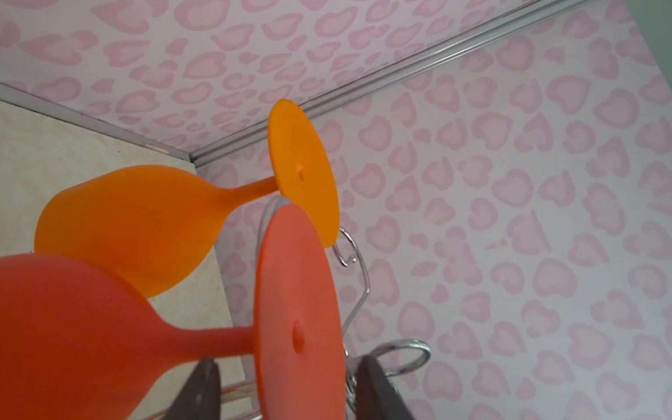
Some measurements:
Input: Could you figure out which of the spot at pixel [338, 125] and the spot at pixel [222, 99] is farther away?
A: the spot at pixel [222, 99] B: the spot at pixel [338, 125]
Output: B
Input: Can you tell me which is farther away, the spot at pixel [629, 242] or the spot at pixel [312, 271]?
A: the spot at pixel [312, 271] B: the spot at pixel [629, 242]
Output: B
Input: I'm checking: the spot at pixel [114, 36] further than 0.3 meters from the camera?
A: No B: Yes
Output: B
